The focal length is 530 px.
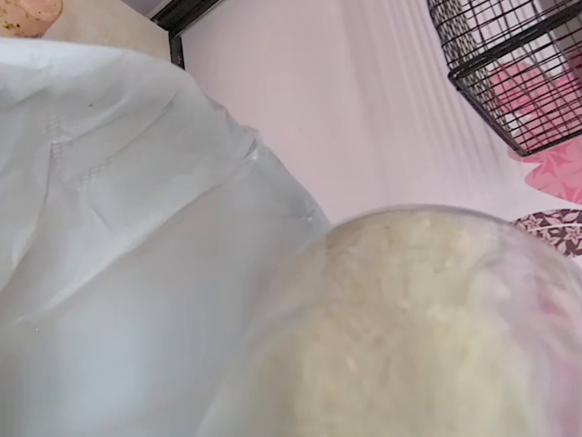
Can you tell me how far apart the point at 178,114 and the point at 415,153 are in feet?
1.35

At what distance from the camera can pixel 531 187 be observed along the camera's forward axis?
495mm

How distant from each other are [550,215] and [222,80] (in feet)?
1.29

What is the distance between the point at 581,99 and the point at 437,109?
11.5 centimetres

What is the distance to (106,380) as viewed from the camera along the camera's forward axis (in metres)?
0.24

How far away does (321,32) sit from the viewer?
62.3cm

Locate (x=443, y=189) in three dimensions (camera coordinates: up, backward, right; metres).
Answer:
(0.026, -0.529, 0.132)

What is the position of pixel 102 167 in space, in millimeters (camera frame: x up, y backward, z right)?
(15, -162, -61)

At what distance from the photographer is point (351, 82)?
59.3 cm

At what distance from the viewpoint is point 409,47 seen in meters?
0.57

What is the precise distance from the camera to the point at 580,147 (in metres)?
0.48

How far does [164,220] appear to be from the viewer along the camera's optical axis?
19.8 centimetres

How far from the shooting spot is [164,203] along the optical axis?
19.1 cm

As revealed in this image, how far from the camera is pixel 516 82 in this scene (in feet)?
1.61

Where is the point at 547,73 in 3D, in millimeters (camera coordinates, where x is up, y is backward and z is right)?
(109, -479, 197)
